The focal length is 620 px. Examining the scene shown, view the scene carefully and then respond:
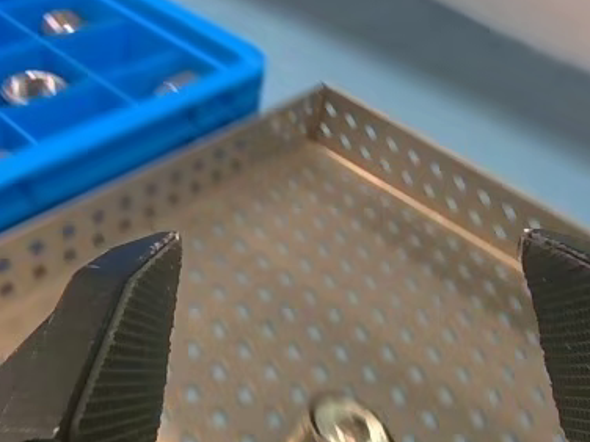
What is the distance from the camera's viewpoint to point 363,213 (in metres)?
0.366

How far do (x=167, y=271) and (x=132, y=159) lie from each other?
0.239m

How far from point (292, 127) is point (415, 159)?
79mm

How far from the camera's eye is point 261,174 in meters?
0.376

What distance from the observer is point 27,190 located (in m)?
0.273

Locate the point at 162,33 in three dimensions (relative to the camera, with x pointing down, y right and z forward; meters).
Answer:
(-0.128, -0.090, 0.414)

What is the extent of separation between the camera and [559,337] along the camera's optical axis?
0.093m

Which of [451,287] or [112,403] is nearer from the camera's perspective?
[112,403]

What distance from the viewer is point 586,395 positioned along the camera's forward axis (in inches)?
3.34

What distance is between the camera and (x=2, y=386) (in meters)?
0.064

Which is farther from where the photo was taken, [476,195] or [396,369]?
[476,195]

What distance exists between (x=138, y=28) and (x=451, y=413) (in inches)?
12.51

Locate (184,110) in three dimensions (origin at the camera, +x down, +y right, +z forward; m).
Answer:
(-0.061, -0.060, 0.335)

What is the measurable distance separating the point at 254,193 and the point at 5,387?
30.1 cm

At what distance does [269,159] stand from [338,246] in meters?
0.079

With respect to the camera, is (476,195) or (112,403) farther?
(476,195)

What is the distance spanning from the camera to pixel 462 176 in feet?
1.172

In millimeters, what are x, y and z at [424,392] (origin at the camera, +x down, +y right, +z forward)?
(76, 57, 283)

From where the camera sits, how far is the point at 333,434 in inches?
8.87

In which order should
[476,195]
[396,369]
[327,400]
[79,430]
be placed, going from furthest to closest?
[476,195] → [396,369] → [327,400] → [79,430]

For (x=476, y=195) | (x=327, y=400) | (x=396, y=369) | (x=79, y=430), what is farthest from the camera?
(x=476, y=195)

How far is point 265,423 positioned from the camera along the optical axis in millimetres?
256

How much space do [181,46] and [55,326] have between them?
1.192 feet
